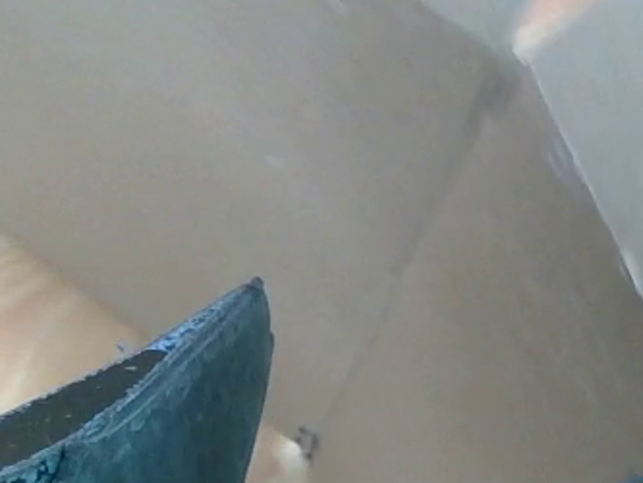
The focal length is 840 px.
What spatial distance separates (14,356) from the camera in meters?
0.357

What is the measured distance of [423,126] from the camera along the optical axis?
0.135m

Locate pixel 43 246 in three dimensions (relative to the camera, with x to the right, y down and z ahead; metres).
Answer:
(-0.108, 0.001, 0.356)

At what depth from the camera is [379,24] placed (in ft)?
0.417

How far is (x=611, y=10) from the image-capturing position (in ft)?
0.324

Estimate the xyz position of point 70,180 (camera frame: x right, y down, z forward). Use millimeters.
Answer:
(-77, -19, 278)

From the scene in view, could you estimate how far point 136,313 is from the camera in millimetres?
348

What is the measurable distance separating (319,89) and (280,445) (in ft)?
0.785

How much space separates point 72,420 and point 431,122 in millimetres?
69

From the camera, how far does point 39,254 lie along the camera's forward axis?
365mm

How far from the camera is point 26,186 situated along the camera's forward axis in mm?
310

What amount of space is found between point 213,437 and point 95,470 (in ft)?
0.122

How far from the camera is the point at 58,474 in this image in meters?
0.079
